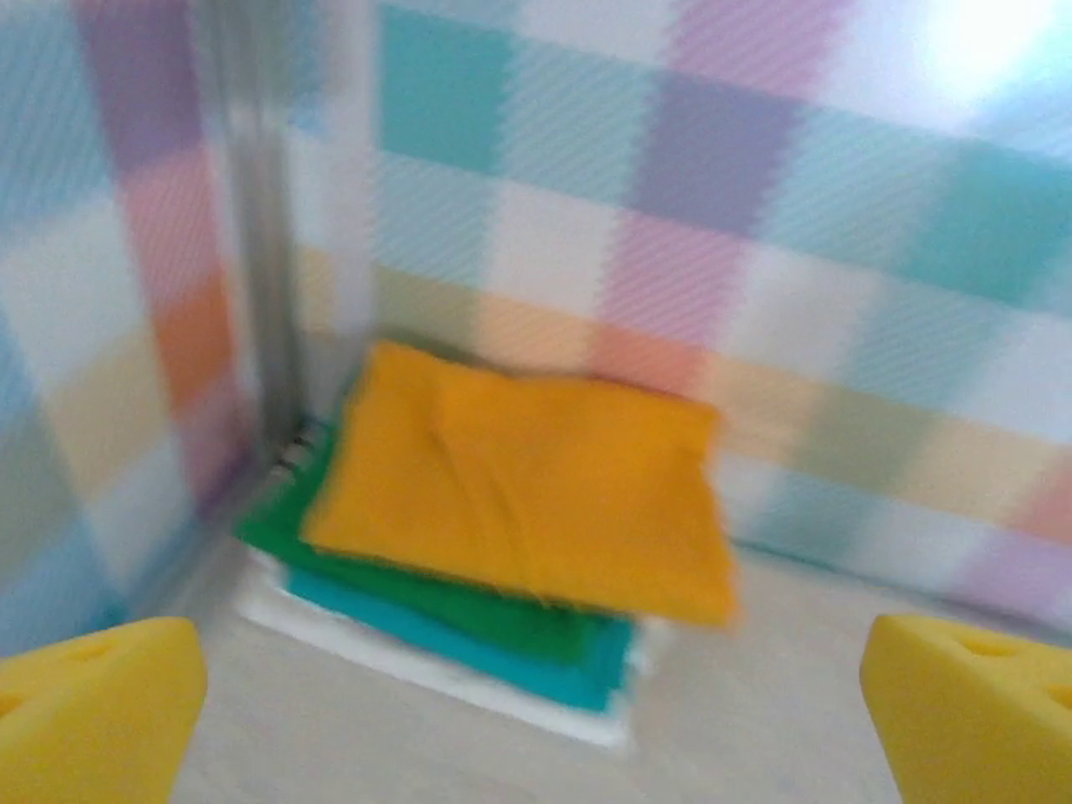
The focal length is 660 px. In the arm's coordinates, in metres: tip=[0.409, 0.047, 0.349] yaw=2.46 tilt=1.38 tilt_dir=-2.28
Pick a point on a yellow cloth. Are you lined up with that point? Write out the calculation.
Yellow cloth: pixel (560, 489)
Spot straight below the gripper: below the picture
Error right in the picture ≈ 0.061 m
Error up in the picture ≈ 0.262 m
Picture right, in the arm's axes = (cos(yaw), sin(yaw)) = (cos(2.46), sin(2.46)) = (-0.777, 0.630)
Picture up, in the arm's axes = (-sin(yaw), cos(yaw)) = (-0.630, -0.777)
Move = error right × picture right + error up × picture up = 0.061 × (-0.777, 0.630) + 0.262 × (-0.630, -0.777) = (-0.212, -0.165) m
Target = tip + move = (0.409, 0.047) + (-0.212, -0.165) = (0.197, -0.118) m
Distance to move = √((-0.212)² + (-0.165)²) = 0.269 m
Lined up (within 0.02 m)? 0.269 ≥ 0.02, so no
